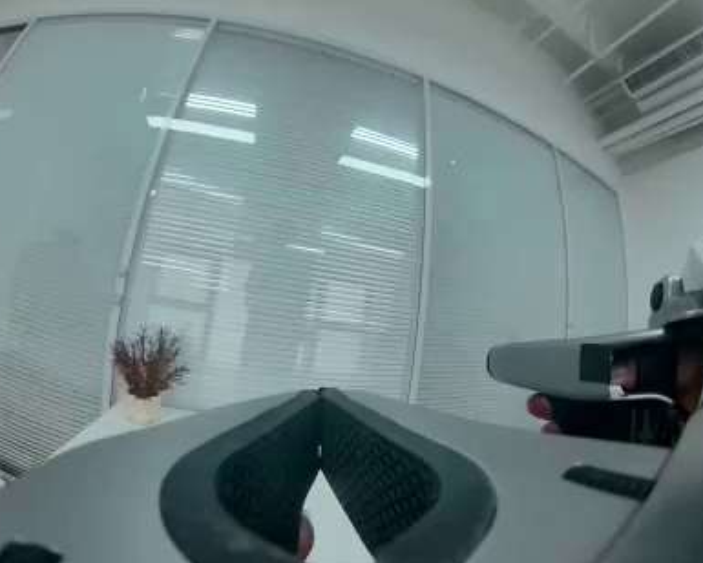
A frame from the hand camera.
(1) how much farther is pixel 517,165 compared to pixel 212,64
A: 753 mm B: 377 mm C: 533 mm D: 267 mm
Solution: C
(2) how much farther is pixel 444,183 compared to pixel 145,273
A: 670 mm B: 426 mm
Solution: B
(3) how much farther is pixel 493,176 compared to pixel 406,317
A: 1088 mm B: 393 mm C: 236 mm D: 654 mm
Solution: C
(4) Less than 420 mm between the lens and pixel 298,381?
A: Yes B: No
Solution: B
(5) Tell me how far it is between pixel 212,64 and pixel 493,176.
A: 1478 mm B: 2120 mm
Solution: A
